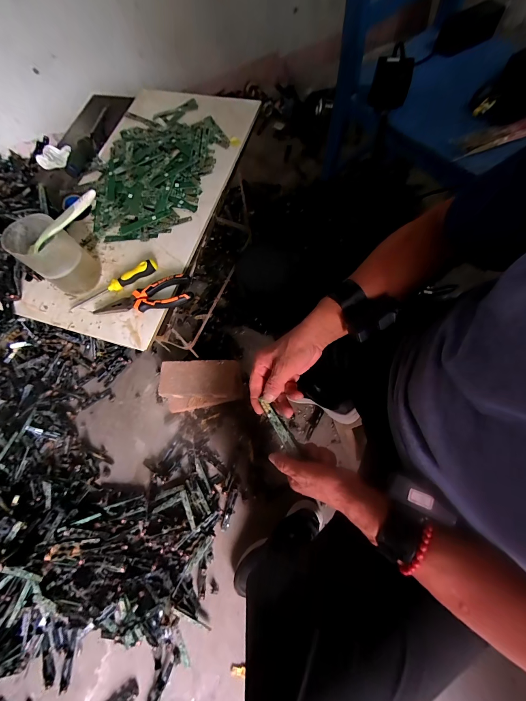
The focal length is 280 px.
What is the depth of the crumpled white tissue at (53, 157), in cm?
59.0
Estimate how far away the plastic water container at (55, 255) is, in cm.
42.8
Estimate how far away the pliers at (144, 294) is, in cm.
44.6
